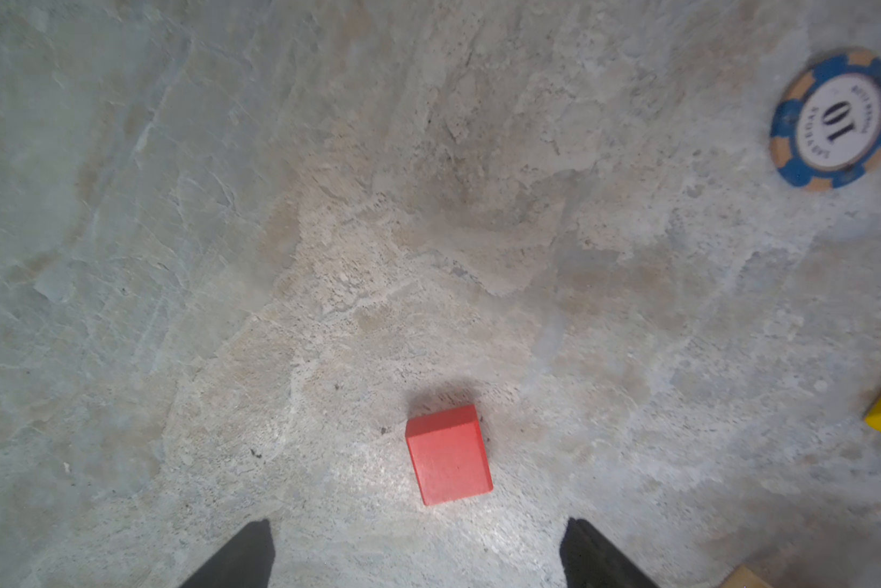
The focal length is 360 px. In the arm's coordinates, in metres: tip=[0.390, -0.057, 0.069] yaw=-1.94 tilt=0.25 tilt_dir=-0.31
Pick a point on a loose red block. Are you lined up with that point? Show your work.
Loose red block: at (449, 455)
Spot straight below the gripper: (416, 443)
Offset right in the image ≈ 0.013 m
Offset up in the image ≈ -0.005 m
Image right, in the arm's axes = (cos(yaw), sin(yaw)) = (cos(-1.94), sin(-1.94)) = (-0.361, -0.933)
Image up, in the arm's axes = (-sin(yaw), cos(yaw)) = (0.933, -0.361)
Move = offset right × image right + offset up × image up = 0.013 × (-0.361, -0.933) + (-0.005) × (0.933, -0.361) = (-0.009, -0.010) m
New position = tip + move = (0.390, -0.057) + (-0.009, -0.010) = (0.381, -0.067) m
Length of the move = √((-0.009)² + (-0.010)²) = 0.013 m
Lined up (within 0.02 m)? 0.013 < 0.02, so yes
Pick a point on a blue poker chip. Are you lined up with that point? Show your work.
Blue poker chip: at (834, 119)
Spot straight below the gripper: (416, 443)
Offset right in the image ≈ 0.143 m
Offset up in the image ≈ 0.110 m
Image right, in the arm's axes = (cos(yaw), sin(yaw)) = (cos(-1.94), sin(-1.94)) = (-0.361, -0.933)
Image up, in the arm's axes = (-sin(yaw), cos(yaw)) = (0.933, -0.361)
Move = offset right × image right + offset up × image up = 0.143 × (-0.361, -0.933) + 0.110 × (0.933, -0.361) = (0.051, -0.173) m
New position = tip + move = (0.390, -0.057) + (0.051, -0.173) = (0.441, -0.230) m
Length of the move = √(0.051² + (-0.173)²) = 0.180 m
Lined up (within 0.02 m)? 0.180 ≥ 0.02, so no
